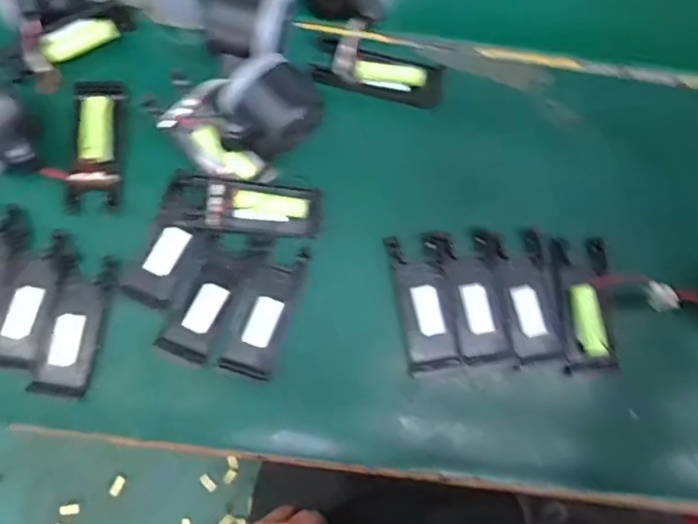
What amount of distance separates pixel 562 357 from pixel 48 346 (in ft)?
1.223

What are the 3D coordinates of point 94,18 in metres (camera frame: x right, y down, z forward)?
(-0.195, -0.187, 0.451)

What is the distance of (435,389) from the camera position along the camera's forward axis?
0.433 metres

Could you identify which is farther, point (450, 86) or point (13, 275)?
point (450, 86)

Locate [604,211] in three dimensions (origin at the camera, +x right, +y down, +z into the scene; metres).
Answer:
(0.203, -0.040, 0.465)

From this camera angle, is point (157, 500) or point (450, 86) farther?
point (157, 500)

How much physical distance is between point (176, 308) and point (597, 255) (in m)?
0.322

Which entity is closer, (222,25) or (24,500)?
(222,25)

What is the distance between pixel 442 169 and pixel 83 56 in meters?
0.293

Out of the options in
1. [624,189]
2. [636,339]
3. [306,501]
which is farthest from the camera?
[306,501]

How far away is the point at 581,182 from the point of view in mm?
466

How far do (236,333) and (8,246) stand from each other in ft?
0.599

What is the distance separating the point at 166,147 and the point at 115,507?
882 mm

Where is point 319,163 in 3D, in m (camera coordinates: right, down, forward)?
(-0.023, -0.076, 0.453)

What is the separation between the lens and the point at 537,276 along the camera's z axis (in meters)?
0.451

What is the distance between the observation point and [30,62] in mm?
446

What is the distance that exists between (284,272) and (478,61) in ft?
0.789

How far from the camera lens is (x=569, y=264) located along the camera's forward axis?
45.3 cm

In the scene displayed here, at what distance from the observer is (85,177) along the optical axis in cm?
43.8

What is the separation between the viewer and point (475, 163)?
0.463 m

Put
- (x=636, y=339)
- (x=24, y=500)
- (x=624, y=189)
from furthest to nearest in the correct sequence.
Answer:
1. (x=24, y=500)
2. (x=624, y=189)
3. (x=636, y=339)

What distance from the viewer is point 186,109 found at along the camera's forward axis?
42.6 cm

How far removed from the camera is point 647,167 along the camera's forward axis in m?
0.476
